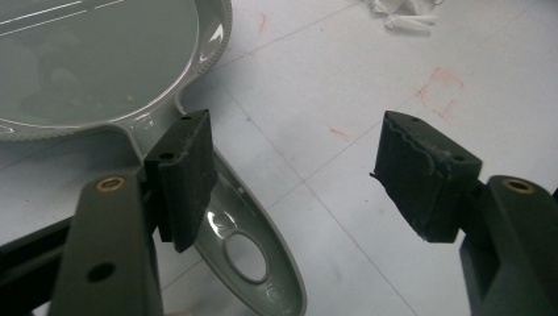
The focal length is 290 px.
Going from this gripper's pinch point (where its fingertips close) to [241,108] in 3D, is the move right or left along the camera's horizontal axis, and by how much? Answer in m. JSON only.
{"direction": "left", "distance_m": 0.028}

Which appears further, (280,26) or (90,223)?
(280,26)

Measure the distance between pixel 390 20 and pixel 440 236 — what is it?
210 mm

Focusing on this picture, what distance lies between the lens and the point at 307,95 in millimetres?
188

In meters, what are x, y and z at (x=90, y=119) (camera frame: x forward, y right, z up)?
(0.156, -0.104, 0.021)

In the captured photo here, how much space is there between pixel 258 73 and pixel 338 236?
0.114 m

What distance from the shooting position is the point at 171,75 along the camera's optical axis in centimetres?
17.7

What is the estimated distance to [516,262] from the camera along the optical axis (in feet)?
0.177

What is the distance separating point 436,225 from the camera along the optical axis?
8.0 cm

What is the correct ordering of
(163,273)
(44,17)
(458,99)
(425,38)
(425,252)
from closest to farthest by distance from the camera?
(163,273) < (425,252) < (44,17) < (458,99) < (425,38)

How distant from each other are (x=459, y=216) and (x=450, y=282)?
0.099 meters

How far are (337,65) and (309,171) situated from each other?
0.286 feet

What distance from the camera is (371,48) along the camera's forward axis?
8.57 inches

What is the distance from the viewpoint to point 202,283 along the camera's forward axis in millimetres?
132

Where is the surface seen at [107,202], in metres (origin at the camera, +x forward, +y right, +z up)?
(0.068, -0.041, -0.011)

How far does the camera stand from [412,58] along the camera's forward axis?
0.221 metres

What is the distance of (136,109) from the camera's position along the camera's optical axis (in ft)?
0.534

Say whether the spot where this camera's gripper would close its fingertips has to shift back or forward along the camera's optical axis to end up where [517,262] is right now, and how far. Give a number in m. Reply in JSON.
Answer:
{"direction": "back", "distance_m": 0.054}

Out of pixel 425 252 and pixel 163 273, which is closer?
pixel 163 273

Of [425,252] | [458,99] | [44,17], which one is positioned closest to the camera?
[425,252]

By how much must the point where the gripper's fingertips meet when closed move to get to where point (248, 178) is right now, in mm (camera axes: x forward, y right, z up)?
(50, -22, -16)

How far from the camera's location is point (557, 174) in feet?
0.646

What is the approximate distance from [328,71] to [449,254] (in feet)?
0.447

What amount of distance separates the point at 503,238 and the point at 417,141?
35 millimetres

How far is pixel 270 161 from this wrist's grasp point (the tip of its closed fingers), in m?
0.058

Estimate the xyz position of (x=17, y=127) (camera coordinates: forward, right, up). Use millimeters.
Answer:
(147, -135, 16)
